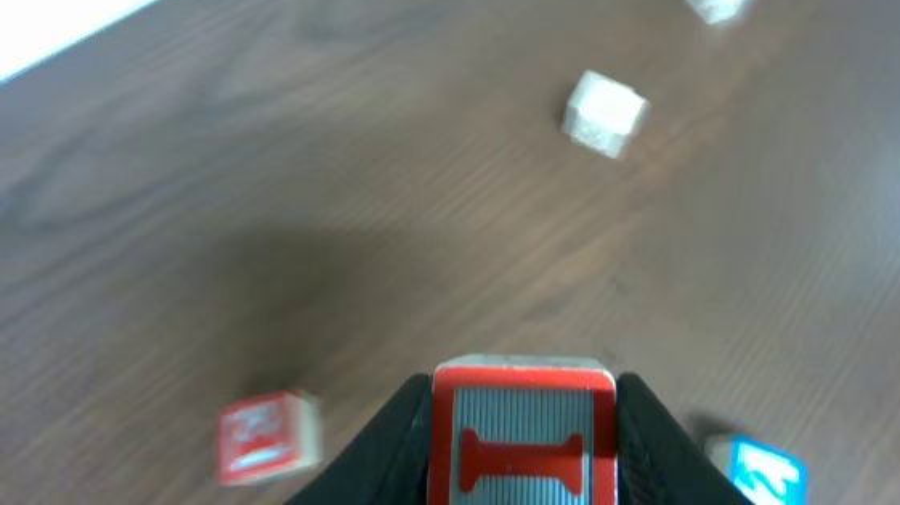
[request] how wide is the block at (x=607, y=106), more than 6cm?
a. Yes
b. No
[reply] b
